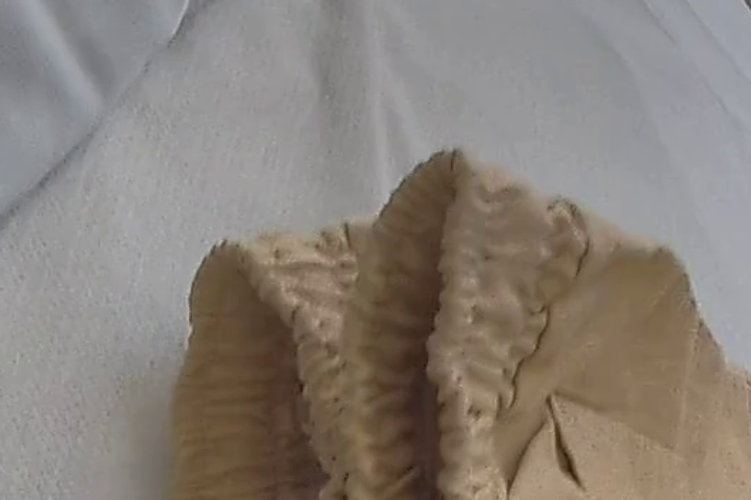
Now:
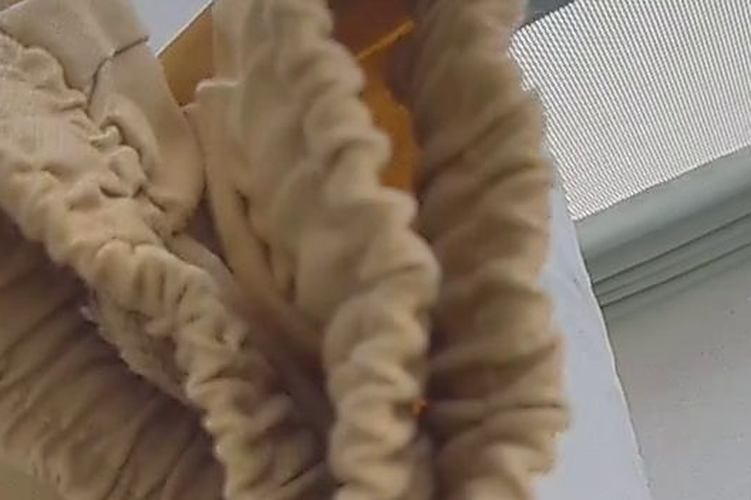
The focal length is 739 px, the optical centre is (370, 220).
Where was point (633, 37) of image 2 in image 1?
out of view
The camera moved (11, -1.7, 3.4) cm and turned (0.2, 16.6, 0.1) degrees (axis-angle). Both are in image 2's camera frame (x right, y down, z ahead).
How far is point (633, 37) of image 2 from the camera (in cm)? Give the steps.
In image 1: out of view, so can't triangulate
Depth by eye ≈ 152.2 cm
